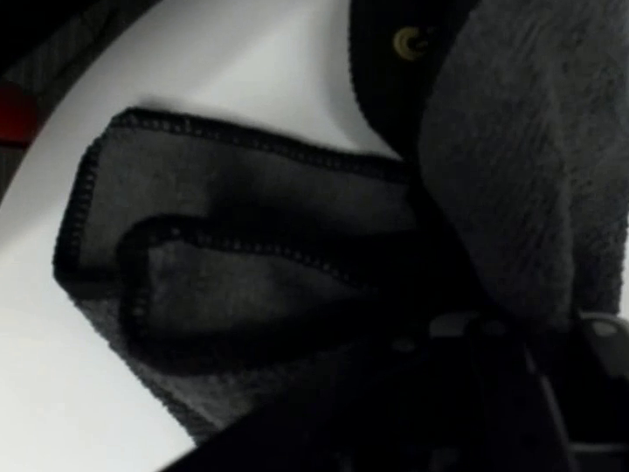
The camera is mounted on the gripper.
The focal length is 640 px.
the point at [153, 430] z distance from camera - 18.4 centimetres
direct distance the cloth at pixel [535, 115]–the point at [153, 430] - 13.2 centimetres
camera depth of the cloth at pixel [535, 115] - 12.3 centimetres
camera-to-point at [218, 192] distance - 17.9 centimetres
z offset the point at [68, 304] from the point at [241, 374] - 3.2 centimetres
